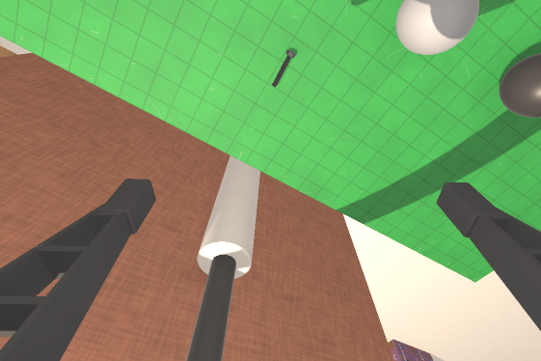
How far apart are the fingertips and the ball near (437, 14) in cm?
The gap is 22.5 cm.

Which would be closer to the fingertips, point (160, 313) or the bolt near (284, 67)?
It's the bolt near (284, 67).

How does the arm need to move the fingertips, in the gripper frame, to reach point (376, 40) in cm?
10.6 cm to the right, 2.5 cm up and 23.8 cm forward, relative to the hand.

